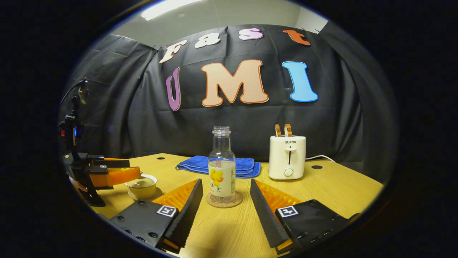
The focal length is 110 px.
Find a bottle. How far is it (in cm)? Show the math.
Pixel: (222, 157)
Edge pixels: (208, 164), (235, 164)
Size in pixels = 235 - 208 = 27 px
True size ~ 5.7 cm
Distance from the camera = focal length * true size / size in pixels = 110 * 5.7 / 27 = 23.2 cm
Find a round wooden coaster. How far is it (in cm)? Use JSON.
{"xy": [239, 198], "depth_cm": 25.0}
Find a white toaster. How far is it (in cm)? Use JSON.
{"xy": [287, 149], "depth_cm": 32.2}
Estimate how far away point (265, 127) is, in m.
0.580
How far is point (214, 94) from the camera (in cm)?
64.1
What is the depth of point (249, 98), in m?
0.587
